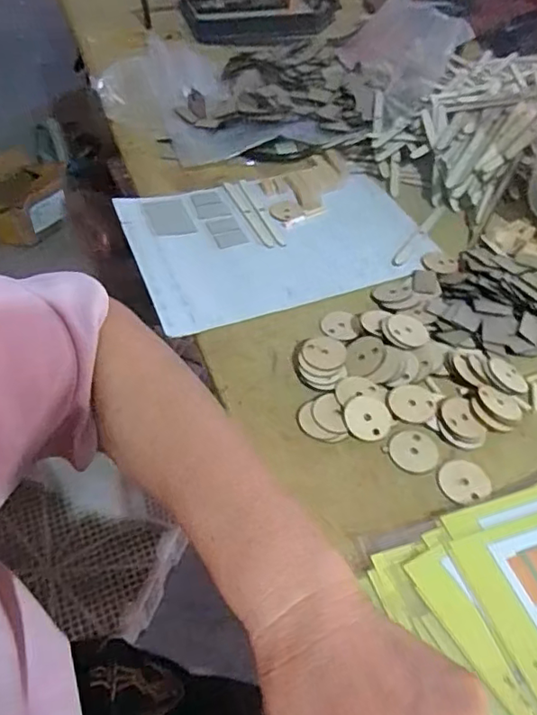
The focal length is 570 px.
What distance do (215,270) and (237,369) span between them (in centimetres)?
13.0

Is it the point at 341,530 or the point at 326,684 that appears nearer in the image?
the point at 326,684

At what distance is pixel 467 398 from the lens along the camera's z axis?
17.16 inches

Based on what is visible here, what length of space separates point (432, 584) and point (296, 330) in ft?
0.766

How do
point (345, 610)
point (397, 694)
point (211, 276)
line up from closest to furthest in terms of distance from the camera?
point (397, 694), point (345, 610), point (211, 276)

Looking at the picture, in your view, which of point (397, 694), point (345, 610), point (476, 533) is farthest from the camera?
point (476, 533)

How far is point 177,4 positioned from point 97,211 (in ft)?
2.913

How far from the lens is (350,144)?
702 millimetres

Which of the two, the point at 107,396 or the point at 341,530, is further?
the point at 341,530

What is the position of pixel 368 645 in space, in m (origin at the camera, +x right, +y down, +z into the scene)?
(0.042, 0.121, 0.240)

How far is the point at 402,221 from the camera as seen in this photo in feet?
1.985

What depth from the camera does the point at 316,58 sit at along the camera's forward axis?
0.817 meters

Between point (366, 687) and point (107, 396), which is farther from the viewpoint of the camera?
point (107, 396)

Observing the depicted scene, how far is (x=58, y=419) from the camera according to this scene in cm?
31.7

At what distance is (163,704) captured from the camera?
466mm

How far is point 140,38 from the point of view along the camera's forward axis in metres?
0.995

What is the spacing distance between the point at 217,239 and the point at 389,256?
0.174m

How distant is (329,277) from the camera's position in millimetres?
542

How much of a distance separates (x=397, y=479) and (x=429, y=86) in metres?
0.532

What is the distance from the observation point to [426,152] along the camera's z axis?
2.151 feet

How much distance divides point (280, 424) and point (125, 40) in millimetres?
881

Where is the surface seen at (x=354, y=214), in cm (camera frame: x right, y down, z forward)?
(9.2, -15.3, 61.1)

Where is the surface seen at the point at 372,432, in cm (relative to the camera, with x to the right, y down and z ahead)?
(7.6, 5.5, 41.7)
